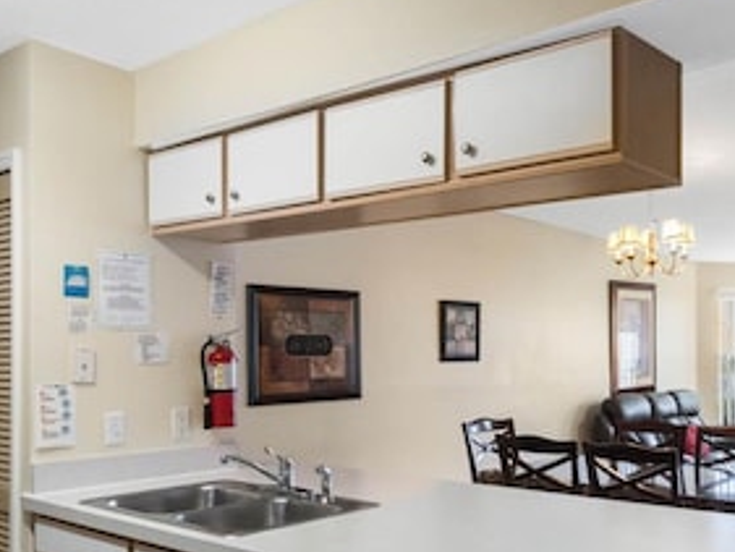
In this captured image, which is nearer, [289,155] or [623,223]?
[289,155]

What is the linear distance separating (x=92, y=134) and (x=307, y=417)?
1.88 meters

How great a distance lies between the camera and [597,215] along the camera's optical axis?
6100mm

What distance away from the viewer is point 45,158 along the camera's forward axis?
2961 mm

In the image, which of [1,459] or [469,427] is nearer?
[1,459]

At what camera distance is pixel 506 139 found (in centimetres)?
203

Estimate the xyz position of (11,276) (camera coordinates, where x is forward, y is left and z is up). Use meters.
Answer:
(2.97, 1.18, -0.02)

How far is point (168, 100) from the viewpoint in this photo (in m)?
3.04

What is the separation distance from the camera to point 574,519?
2.14 metres

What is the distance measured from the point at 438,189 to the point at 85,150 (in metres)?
1.46

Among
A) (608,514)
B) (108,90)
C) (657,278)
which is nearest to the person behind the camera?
(608,514)

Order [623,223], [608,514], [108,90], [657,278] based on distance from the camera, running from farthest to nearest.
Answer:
[657,278], [623,223], [108,90], [608,514]

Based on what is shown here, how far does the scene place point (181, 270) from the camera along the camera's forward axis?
3.25 m

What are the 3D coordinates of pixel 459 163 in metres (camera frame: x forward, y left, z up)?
(2.13, -0.25, 0.29)

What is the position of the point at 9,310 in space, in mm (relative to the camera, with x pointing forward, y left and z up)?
(2995, 1201, -133)

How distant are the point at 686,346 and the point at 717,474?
4414mm

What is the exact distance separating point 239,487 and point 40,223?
1.11 meters

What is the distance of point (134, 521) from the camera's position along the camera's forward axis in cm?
235

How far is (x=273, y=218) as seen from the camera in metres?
2.73

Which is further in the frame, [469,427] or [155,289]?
[469,427]

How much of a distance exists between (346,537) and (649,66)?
140cm

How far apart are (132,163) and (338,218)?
3.10ft

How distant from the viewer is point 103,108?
10.2ft
